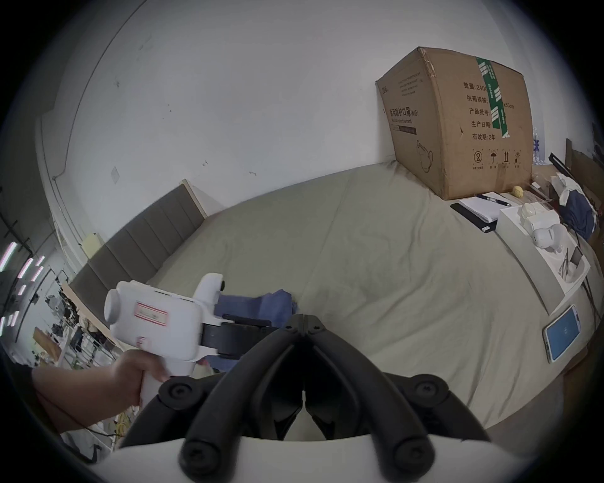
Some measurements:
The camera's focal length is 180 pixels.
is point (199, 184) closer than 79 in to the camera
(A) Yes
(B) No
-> (A)
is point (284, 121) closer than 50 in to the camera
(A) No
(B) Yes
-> (B)
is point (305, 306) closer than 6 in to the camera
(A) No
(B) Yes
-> (A)
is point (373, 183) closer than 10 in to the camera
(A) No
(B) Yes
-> (A)
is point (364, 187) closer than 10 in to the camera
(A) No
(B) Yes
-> (A)
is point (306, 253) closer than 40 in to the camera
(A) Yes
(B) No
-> (A)
